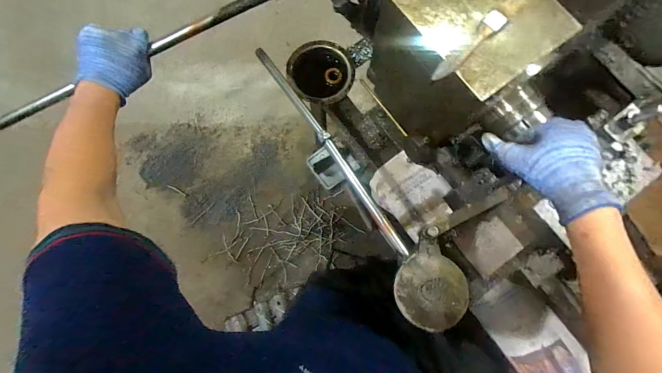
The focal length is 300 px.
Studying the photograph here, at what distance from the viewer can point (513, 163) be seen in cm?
34.4

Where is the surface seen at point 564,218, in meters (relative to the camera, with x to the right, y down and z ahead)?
(0.240, 0.032, 0.311)

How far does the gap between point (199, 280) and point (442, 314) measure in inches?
42.85

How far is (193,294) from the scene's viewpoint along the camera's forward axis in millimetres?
1210

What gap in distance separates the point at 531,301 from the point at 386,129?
41.5cm

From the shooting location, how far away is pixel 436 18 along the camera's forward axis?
351 millimetres

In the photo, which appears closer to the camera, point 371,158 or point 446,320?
point 446,320

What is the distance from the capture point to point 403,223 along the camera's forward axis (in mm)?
639

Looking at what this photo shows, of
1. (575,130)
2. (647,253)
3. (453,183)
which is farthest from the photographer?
(647,253)

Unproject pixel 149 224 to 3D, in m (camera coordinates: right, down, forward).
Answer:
(-0.771, 0.161, 1.287)

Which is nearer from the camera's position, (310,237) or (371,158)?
(371,158)

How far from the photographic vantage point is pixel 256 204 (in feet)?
4.451

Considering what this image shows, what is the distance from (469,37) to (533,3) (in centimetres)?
9.2

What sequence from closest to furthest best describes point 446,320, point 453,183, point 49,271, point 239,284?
point 49,271 < point 446,320 < point 453,183 < point 239,284

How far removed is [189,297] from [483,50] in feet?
4.165

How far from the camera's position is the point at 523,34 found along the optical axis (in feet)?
1.139

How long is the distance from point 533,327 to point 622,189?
278 millimetres

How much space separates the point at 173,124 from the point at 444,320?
1545 mm

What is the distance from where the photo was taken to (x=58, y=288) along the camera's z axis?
266 millimetres

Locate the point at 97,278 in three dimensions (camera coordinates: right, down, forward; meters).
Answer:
(-0.226, 0.089, 0.294)

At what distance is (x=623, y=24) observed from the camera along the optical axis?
48.9cm

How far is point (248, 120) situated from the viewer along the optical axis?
146.2 centimetres

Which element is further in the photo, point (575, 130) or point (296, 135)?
point (296, 135)
